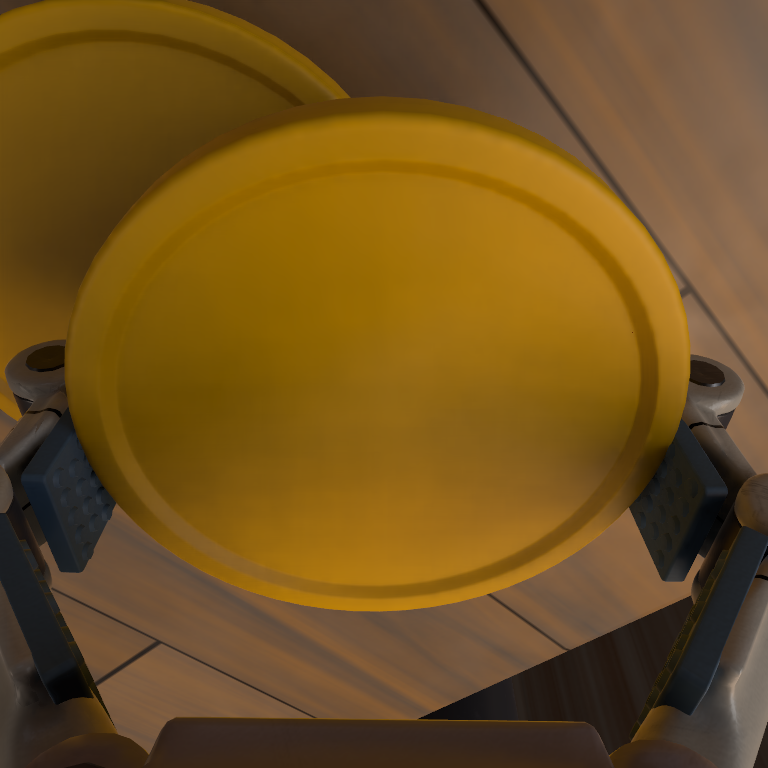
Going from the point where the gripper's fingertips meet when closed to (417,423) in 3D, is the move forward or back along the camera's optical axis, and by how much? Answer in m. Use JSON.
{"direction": "back", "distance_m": 0.040}

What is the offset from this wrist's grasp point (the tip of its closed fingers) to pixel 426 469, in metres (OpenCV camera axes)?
(0.008, 0.022, -0.034)

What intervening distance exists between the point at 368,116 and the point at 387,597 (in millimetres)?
89

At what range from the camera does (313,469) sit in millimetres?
105

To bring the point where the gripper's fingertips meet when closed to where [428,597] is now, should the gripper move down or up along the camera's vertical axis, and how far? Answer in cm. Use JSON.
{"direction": "down", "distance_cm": 5.0}

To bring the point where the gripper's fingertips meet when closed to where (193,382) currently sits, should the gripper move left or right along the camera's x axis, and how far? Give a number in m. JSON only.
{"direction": "left", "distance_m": 0.027}

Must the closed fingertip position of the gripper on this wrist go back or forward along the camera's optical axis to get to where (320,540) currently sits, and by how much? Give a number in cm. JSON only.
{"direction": "back", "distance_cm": 2.5}

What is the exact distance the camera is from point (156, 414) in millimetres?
97

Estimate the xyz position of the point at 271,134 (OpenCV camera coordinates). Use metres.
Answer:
(-0.013, -0.028, 0.072)

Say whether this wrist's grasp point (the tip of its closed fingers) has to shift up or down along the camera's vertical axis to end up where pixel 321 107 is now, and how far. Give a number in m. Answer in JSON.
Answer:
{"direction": "up", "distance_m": 0.025}

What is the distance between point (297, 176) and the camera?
7.5 centimetres

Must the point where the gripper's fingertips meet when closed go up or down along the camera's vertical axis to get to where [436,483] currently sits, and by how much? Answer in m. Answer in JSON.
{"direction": "down", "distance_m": 0.025}

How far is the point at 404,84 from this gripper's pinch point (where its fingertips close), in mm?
71

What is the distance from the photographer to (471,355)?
0.092 m

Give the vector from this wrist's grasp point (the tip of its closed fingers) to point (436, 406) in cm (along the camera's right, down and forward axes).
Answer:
(0.9, 1.1, -4.2)

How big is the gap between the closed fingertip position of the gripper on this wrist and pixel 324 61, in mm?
75

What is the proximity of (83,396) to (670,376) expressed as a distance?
8.6 centimetres

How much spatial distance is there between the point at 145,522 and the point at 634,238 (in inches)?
3.49

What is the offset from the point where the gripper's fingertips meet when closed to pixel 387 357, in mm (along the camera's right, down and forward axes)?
(2, 4, -48)

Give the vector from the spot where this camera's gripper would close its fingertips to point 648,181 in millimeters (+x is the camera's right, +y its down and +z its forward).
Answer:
(74, -48, 35)
